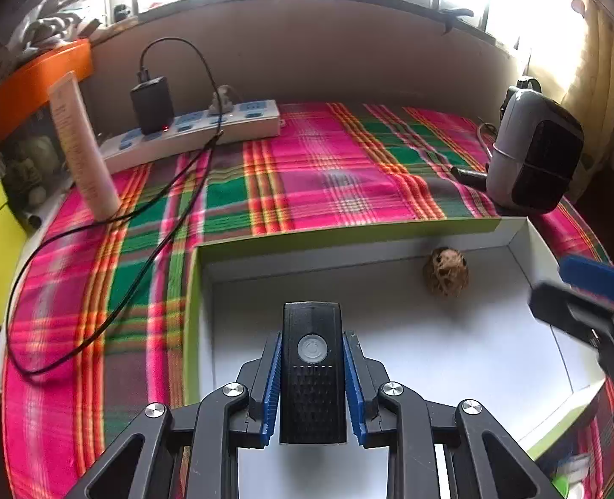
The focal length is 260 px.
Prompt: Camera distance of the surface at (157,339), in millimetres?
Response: 129

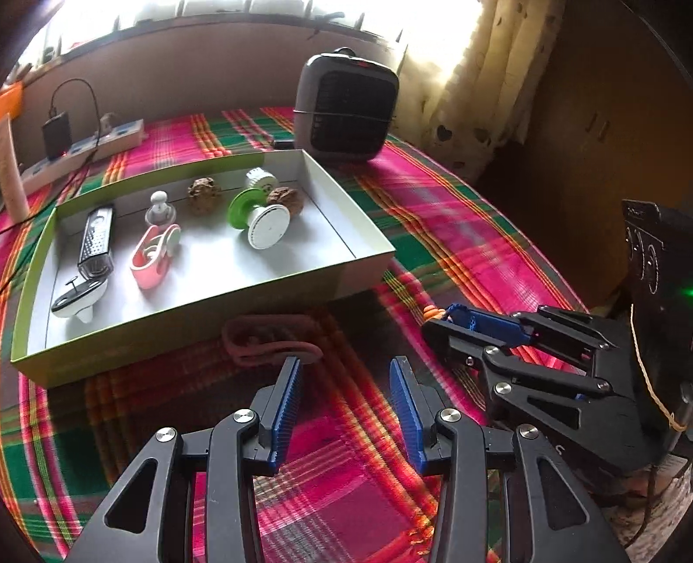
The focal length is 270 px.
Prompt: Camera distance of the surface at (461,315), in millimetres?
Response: 159

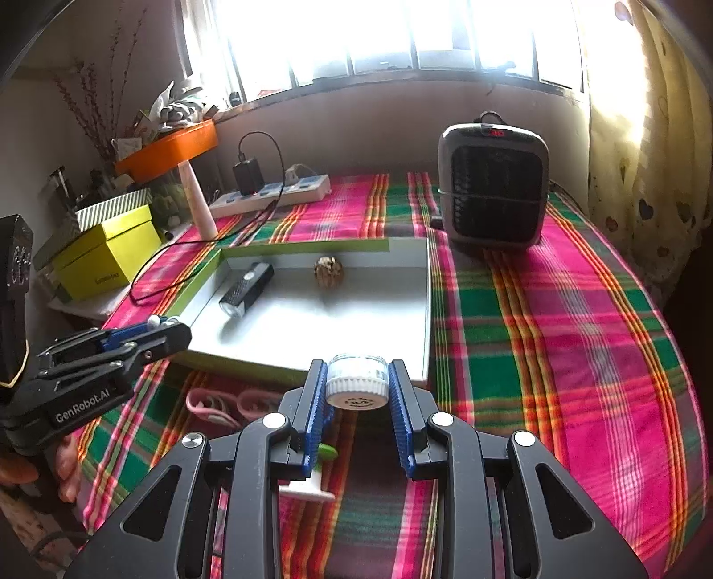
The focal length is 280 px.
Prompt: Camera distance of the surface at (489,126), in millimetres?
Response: 203

